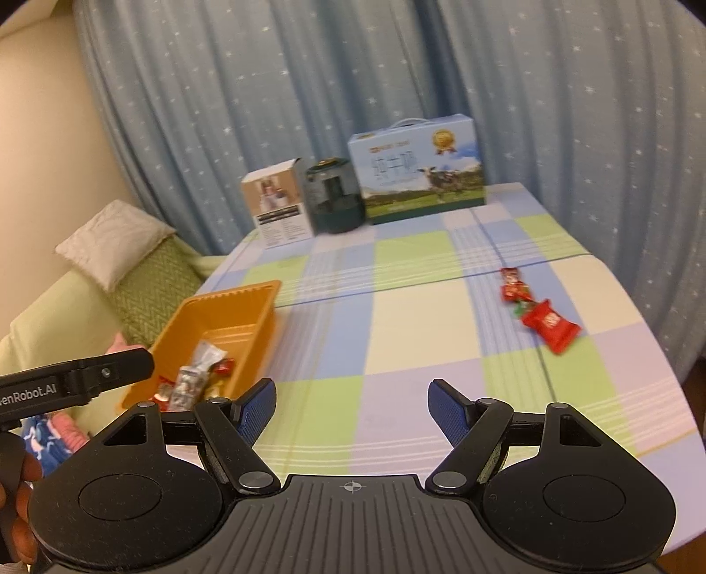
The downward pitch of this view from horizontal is 33°.
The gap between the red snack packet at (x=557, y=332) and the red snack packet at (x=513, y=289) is 39 millimeters.
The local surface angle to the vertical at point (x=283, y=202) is 3°.
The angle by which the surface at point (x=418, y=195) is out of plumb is 4°.
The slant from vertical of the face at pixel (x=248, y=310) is 14°.
